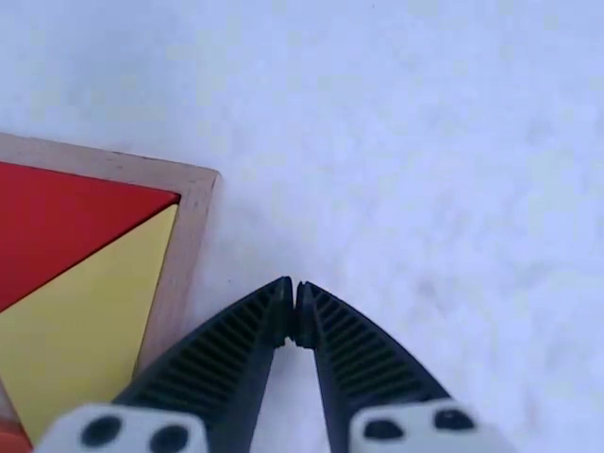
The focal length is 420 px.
(1) I want to know how far the spot at x=519, y=406 is from the camera. (in cm)
Solution: around 13.1 cm
(2) Could you estimate how far the spot at x=449, y=310 is from the camera? (in cm)
Solution: around 13.6 cm
(3) The spot at x=219, y=40 — depth? (in cm)
Solution: around 15.4 cm
(4) What's the depth to the spot at x=388, y=32? (in cm)
Solution: around 15.5 cm
(5) Report the depth value at the spot at x=109, y=310. (in cm)
Solution: around 12.8 cm
